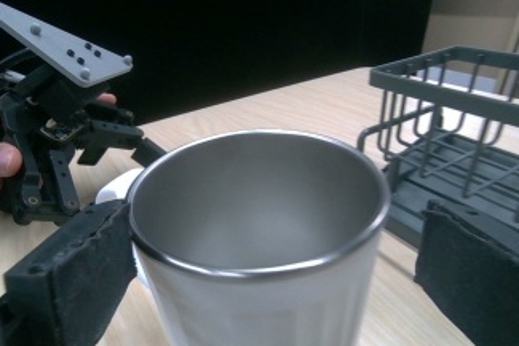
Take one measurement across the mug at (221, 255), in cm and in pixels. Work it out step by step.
Actual size ≈ 6.4 cm
Edges: (138, 255), (374, 255)
Size in the image = 374 - 138 = 236 px
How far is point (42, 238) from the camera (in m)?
0.26
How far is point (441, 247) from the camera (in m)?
0.08
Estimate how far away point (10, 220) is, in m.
0.29
